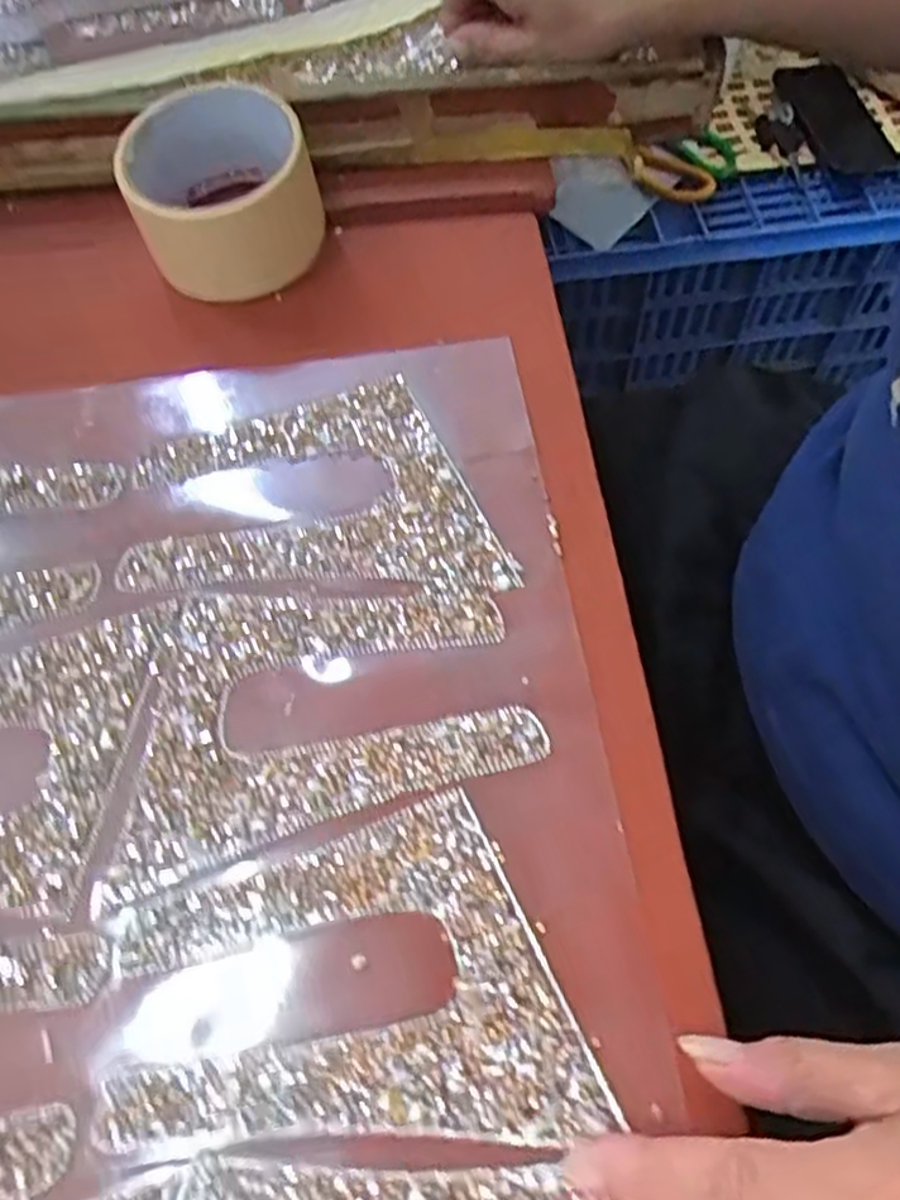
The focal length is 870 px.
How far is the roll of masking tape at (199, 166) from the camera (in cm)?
40.8
